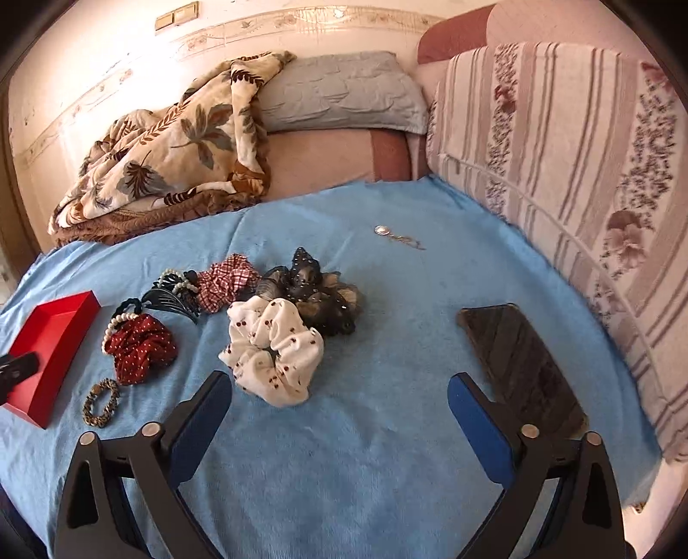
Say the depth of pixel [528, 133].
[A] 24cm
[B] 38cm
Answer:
[A] 24cm
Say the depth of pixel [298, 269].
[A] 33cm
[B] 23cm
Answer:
[B] 23cm
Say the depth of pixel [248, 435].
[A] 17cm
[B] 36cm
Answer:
[A] 17cm
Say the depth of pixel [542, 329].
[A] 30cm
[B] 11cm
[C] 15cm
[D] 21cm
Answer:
[D] 21cm
